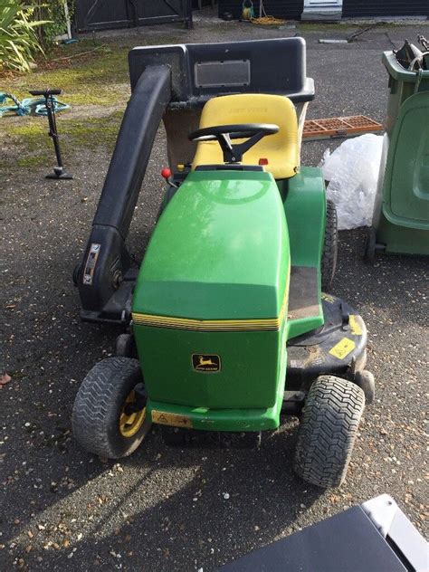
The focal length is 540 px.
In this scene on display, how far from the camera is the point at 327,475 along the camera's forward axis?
2.07 metres

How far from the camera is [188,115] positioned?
3783 millimetres

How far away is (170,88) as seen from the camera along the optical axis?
11.6ft

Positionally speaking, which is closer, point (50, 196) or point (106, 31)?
point (50, 196)

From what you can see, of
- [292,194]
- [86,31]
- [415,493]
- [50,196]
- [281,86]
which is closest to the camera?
[415,493]

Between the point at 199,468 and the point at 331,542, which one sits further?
the point at 199,468

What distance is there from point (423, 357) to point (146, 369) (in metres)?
1.67

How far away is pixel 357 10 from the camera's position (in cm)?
1338

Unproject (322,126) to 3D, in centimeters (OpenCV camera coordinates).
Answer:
(120, -177, 601)

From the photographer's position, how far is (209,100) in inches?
132

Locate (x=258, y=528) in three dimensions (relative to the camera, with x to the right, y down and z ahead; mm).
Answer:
(170, 936, 2092)

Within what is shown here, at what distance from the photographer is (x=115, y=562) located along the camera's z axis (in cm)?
200

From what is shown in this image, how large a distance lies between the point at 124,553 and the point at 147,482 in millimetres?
311

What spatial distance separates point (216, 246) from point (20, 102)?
6.11 meters

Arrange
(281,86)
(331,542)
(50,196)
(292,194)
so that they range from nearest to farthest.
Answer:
(331,542), (292,194), (281,86), (50,196)

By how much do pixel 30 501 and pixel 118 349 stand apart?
2.46 feet

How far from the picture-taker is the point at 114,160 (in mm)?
3105

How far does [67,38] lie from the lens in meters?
11.2

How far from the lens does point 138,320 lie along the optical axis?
1817mm

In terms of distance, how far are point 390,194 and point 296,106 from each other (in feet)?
2.79

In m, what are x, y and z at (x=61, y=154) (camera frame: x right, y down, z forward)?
(-1.59, -1.37, 5.62)

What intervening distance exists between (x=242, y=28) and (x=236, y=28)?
0.13 meters

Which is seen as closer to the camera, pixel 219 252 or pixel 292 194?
pixel 219 252
